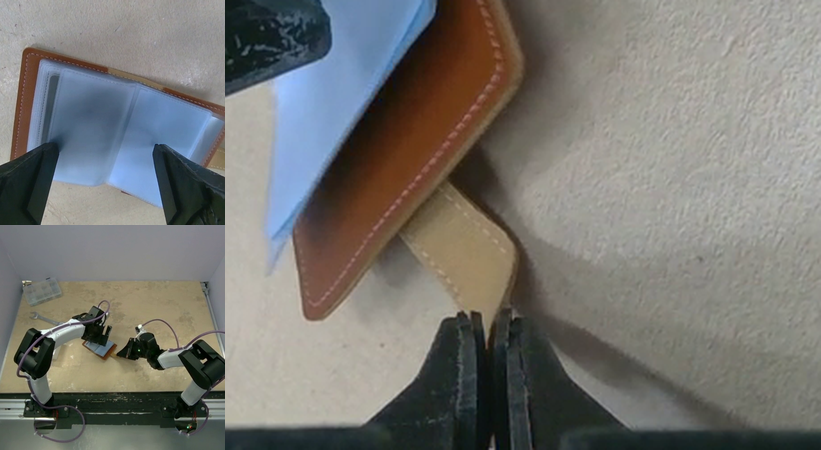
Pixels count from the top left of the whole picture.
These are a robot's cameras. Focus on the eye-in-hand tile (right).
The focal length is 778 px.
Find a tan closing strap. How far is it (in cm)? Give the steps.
Location: (465, 242)
Edge pixels: (442, 283), (495, 223)
Apparent span = √((495 - 442)² + (283 - 223)²) = 80 px
True span ≈ 1.9 cm
Distance from the camera = focal length × true span / apparent span = 778 × 1.9 / 80 = 18.5 cm
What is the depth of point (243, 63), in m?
0.167
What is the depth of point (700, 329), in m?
0.141
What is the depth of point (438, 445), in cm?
7.8
